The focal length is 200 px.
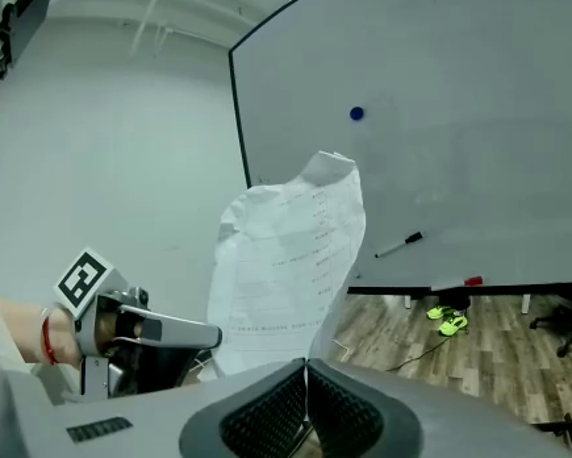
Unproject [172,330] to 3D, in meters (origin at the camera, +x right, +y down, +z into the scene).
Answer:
(-0.110, 0.093, 0.161)

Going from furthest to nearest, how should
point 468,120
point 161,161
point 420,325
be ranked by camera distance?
point 161,161, point 420,325, point 468,120

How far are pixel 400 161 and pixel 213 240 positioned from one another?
1908 millimetres

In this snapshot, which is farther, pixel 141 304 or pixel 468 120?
pixel 468 120

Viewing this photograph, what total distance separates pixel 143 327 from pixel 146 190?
6.309 ft

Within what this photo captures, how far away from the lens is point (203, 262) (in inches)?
74.65

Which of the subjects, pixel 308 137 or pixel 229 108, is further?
pixel 229 108

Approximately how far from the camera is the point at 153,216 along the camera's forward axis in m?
1.653

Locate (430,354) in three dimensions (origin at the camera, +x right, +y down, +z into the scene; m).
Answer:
(1.066, 0.903, 1.054)

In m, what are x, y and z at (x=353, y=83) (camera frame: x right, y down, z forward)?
(0.151, -0.354, 0.416)

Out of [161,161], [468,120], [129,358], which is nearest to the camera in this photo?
[129,358]

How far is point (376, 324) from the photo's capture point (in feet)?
5.606

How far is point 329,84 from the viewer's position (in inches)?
17.94

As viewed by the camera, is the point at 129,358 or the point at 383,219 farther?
the point at 383,219

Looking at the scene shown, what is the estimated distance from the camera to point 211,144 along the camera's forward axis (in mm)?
2101

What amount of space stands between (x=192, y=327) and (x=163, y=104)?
2449 millimetres

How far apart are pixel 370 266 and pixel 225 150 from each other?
7.271 ft

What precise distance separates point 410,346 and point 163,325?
1.747m

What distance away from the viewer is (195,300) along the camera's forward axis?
70.61 inches

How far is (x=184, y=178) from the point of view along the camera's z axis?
6.176 feet

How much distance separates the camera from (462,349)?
96.1 centimetres

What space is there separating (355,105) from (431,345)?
1698 mm

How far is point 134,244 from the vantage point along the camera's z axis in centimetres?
152.7
